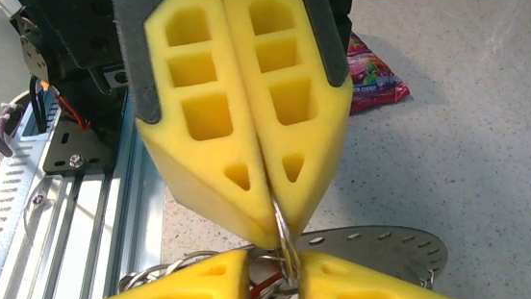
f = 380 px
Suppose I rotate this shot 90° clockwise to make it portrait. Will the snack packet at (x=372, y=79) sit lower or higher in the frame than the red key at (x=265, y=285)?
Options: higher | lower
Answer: lower
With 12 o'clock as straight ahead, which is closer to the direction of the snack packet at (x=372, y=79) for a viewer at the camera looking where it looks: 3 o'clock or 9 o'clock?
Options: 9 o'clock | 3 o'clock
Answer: 3 o'clock
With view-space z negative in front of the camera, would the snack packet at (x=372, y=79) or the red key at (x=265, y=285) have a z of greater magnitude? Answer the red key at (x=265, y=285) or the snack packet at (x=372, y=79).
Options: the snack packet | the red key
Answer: the snack packet
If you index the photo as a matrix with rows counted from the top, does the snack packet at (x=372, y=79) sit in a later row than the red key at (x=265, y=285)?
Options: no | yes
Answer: no
